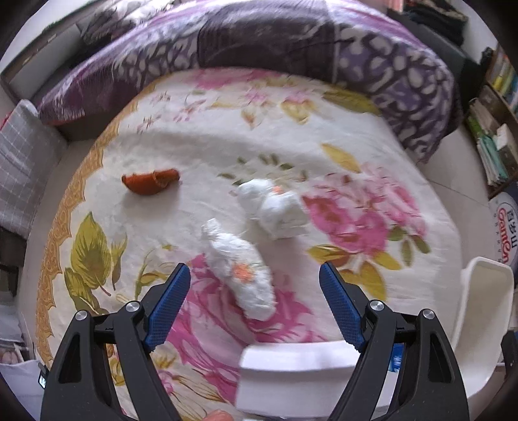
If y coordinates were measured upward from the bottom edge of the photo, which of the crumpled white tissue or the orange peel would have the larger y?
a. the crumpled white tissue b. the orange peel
b
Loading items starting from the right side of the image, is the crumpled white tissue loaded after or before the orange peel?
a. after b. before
b
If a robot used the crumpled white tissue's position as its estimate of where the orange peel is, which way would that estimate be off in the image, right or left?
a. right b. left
a
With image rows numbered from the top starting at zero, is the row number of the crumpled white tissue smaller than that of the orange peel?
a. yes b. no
b
